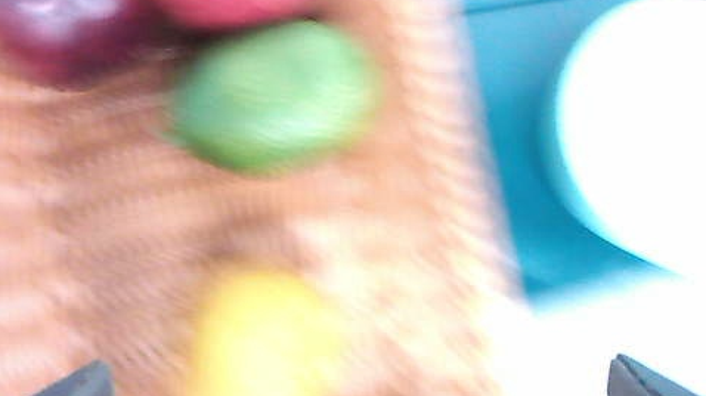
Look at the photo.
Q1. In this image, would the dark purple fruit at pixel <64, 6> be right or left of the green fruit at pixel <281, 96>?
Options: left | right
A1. left

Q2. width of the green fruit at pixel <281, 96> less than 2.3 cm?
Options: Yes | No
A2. No

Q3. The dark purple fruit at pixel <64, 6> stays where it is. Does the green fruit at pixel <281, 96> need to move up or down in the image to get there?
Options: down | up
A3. up

